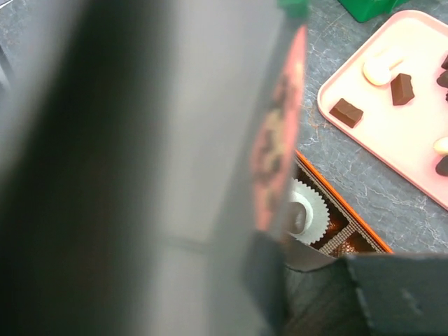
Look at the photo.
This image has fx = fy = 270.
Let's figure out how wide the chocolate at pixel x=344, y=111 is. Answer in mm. About 24 mm
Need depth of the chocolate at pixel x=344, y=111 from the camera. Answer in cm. About 34.1 cm
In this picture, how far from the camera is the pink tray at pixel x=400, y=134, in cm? About 33.7 cm
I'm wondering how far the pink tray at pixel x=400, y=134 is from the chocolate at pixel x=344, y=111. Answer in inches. About 3.0 in
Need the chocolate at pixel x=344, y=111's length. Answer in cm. About 3.4 cm
